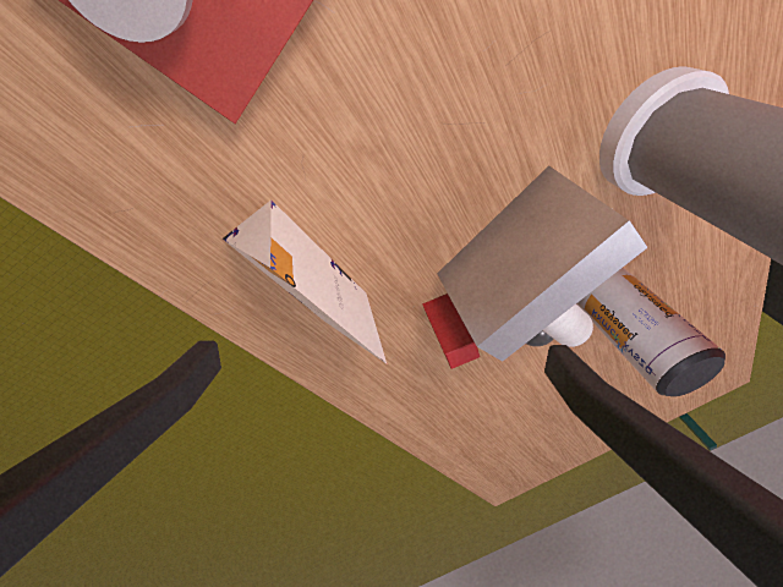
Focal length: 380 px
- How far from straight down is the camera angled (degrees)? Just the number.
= 42
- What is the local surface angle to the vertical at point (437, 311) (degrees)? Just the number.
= 0
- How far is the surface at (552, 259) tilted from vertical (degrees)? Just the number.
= 0
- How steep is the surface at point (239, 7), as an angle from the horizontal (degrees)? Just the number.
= 0
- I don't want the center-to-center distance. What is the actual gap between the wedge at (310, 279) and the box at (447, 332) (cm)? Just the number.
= 6
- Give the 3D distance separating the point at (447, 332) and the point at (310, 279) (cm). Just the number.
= 14
